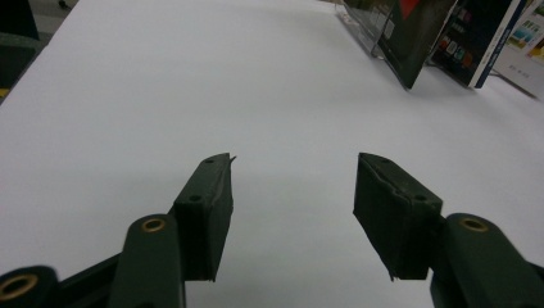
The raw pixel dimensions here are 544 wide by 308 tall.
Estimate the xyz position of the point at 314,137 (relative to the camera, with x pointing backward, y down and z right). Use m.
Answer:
(-0.203, -0.012, 0.031)

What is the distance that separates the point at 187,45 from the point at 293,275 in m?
0.219

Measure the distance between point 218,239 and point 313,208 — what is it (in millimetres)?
89

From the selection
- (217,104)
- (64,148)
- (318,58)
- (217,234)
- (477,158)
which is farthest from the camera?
(318,58)

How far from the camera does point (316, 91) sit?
0.249 metres

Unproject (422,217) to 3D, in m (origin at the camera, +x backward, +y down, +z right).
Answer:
(-0.070, 0.016, 0.038)

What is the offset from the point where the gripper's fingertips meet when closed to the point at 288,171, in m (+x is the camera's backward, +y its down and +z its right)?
(-0.061, 0.003, 0.001)

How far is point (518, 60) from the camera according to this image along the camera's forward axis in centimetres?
35.8

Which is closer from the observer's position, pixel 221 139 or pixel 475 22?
pixel 221 139

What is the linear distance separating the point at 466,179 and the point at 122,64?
277 mm

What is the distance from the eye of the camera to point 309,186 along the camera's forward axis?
0.169m

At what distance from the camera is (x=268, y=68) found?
0.258m

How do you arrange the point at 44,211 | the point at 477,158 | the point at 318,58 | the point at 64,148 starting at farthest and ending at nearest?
the point at 318,58, the point at 477,158, the point at 64,148, the point at 44,211

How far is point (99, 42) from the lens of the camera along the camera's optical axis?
226 millimetres

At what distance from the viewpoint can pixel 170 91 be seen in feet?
0.667

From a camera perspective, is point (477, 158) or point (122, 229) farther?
point (477, 158)

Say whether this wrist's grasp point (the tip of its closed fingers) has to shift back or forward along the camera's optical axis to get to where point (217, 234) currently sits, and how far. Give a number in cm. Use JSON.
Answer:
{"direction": "back", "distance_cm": 3.5}

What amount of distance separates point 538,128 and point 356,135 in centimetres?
23.2

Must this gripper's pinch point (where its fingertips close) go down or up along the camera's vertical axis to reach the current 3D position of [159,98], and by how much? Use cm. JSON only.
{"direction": "up", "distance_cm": 4.7}

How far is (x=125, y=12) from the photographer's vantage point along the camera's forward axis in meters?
0.274

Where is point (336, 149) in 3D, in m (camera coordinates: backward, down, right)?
(-0.199, -0.003, 0.046)

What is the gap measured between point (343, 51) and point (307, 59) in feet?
0.203

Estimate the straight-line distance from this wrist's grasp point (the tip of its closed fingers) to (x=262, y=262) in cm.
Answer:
4.8

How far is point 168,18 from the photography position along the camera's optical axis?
28.6 cm

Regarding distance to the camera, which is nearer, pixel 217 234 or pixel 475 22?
pixel 217 234

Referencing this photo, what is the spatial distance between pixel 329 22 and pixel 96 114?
32.8cm

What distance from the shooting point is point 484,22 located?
29.1 centimetres
